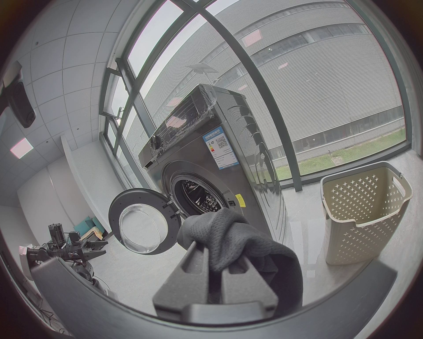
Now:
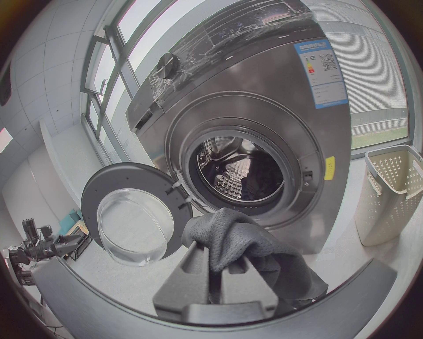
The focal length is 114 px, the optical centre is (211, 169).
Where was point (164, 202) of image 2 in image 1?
[161, 213]
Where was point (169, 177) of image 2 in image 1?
[165, 198]
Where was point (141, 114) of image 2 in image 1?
[147, 161]
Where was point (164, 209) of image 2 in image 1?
[161, 218]
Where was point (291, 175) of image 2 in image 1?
[223, 203]
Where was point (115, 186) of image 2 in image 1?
[132, 202]
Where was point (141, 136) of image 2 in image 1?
[148, 172]
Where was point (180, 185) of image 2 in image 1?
[172, 202]
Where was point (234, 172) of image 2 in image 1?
hidden
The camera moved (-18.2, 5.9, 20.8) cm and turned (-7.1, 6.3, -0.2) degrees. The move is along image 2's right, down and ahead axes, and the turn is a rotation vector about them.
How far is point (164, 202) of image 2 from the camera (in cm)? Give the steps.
In image 1: (161, 213)
Lens distortion: too large to triangulate
Depth by eye ≈ 38.0 cm
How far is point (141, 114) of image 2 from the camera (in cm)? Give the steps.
In image 1: (147, 161)
Lens distortion: too large to triangulate
Depth by eye ≈ 29.5 cm
